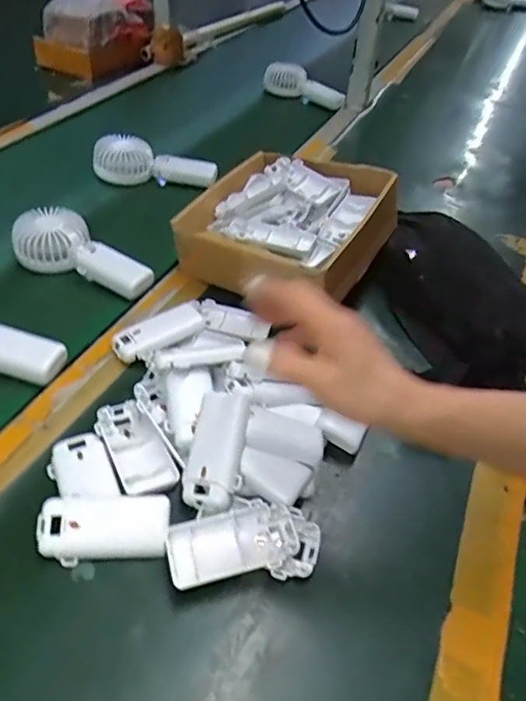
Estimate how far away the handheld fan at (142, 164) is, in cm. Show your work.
Edge pixels: (92, 161), (216, 165)
Real size ≈ 19.2 cm
Size in pixels = sqrt((216 - 92)^2 + (165 - 161)^2) = 124 px
Focal length ≈ 550 px
Distance = focal length * real size / size in pixels = 550 * 19.2 / 124 = 85.2 cm
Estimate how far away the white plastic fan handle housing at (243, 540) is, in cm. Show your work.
Edge pixels: (166, 551), (321, 536)
Real size ≈ 11.6 cm
Size in pixels = sqrt((321 - 166)^2 + (551 - 536)^2) = 156 px
Distance = focal length * real size / size in pixels = 550 * 11.6 / 156 = 40.9 cm
